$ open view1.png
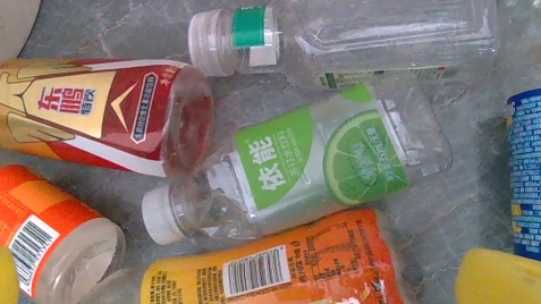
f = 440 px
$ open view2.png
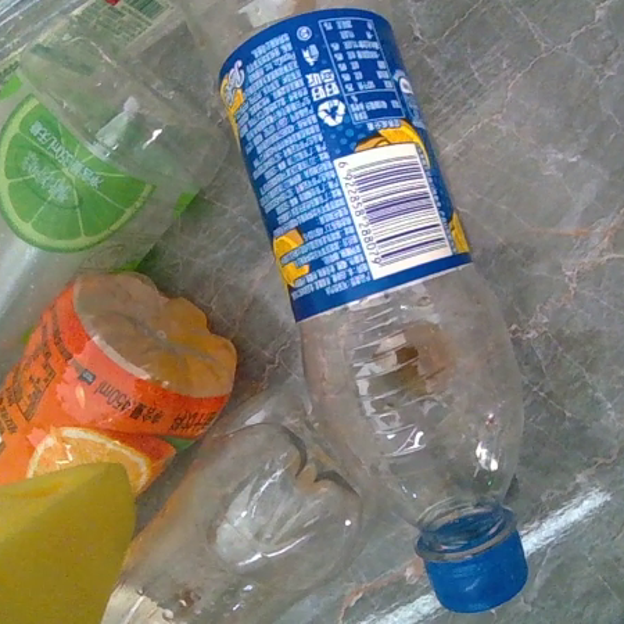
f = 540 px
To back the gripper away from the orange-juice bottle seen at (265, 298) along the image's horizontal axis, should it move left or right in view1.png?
left
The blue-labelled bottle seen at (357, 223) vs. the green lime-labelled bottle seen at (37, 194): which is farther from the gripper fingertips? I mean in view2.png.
the green lime-labelled bottle
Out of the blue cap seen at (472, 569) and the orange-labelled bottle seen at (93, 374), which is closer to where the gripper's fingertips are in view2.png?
the blue cap
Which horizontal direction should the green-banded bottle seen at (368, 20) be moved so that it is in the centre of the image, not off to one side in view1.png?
left
